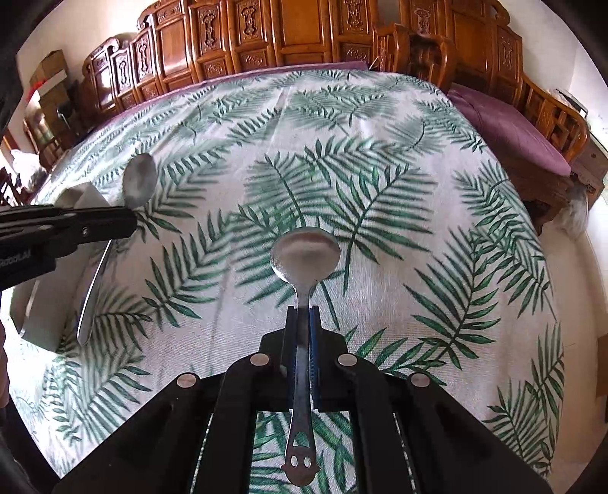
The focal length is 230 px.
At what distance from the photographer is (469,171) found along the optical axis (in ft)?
0.655

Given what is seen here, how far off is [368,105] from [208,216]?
27.7cm

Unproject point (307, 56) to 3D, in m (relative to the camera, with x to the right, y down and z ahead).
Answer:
(0.025, -0.922, 0.783)

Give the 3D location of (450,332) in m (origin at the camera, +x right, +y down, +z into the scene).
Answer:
(0.095, 0.049, 0.124)

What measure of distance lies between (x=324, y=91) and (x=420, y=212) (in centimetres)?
29.2

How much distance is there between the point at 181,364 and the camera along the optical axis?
0.426 feet

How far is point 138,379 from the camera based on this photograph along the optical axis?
0.404 ft

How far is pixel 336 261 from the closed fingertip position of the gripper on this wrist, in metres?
0.042

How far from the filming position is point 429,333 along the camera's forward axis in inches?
4.97

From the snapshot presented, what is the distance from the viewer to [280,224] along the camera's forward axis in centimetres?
18.0

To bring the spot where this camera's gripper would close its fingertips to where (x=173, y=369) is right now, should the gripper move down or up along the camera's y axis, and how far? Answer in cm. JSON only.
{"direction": "down", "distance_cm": 4.0}

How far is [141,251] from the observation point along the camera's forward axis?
183mm

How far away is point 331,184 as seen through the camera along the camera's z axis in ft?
0.652

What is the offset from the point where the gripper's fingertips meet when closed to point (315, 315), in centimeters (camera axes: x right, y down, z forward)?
(0.5, -0.8, -1.9)

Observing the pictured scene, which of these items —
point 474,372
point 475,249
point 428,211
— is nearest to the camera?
point 474,372

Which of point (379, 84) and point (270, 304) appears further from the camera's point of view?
point (379, 84)

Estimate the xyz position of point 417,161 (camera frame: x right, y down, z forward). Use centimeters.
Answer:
(12.0, -10.0, 20.9)

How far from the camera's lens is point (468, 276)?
5.56 inches

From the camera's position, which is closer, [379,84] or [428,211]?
[428,211]

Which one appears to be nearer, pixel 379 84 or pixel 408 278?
pixel 408 278

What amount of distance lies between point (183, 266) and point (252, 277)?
0.201ft

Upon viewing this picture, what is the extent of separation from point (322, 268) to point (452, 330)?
0.315 ft

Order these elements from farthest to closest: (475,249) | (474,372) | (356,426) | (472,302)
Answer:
1. (475,249)
2. (472,302)
3. (474,372)
4. (356,426)

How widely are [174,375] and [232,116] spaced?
1.132 ft

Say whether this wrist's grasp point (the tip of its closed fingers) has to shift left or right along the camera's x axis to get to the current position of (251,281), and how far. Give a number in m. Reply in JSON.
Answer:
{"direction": "left", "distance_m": 0.036}

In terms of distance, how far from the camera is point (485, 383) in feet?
0.333

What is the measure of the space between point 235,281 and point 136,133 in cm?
46.8
